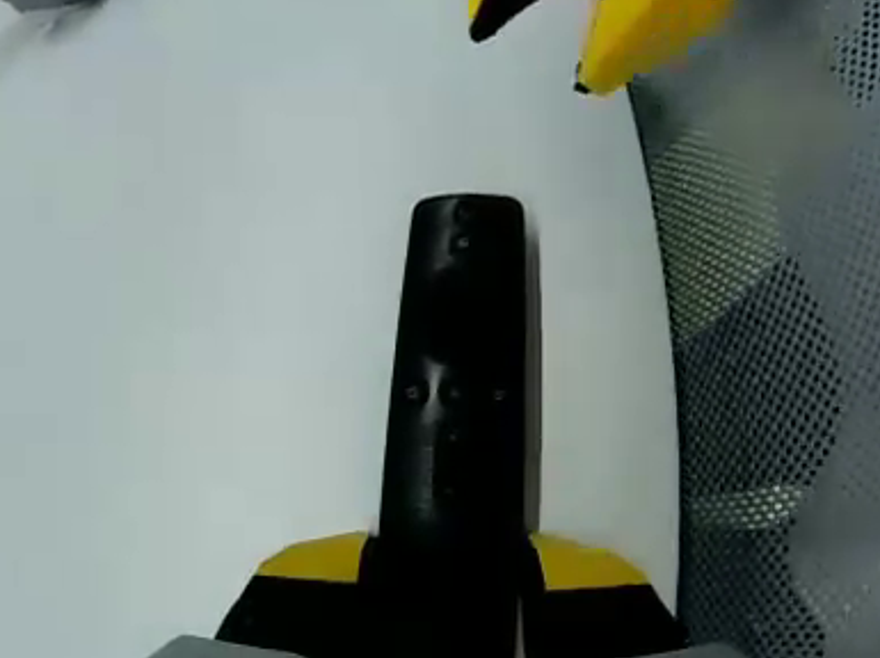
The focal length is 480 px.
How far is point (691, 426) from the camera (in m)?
0.139
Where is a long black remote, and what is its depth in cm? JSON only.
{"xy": [444, 554], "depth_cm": 9.7}
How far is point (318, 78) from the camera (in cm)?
20.7
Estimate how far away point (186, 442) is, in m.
0.135
